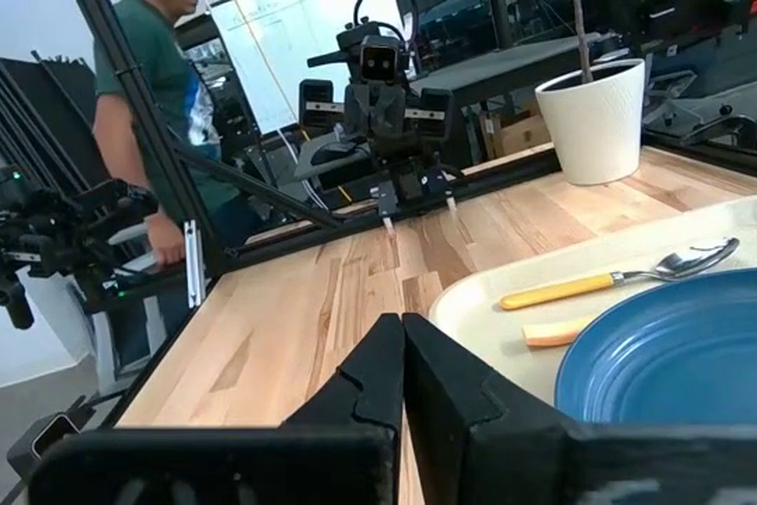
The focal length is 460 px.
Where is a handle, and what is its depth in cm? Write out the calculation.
Location: (557, 292)
Edge pixels: (501, 304), (613, 278)
Apparent size = sqrt((613 - 501)^2 + (304 - 278)^2) = 115 px
Actual size ≈ 9.8 cm
Depth = focal length * actual size / apparent size = 460 * 9.8 / 115 = 39.2 cm
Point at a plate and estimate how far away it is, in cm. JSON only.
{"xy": [684, 358], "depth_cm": 29.2}
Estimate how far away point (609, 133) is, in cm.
58.2
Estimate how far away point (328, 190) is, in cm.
111.9
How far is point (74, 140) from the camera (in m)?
2.65
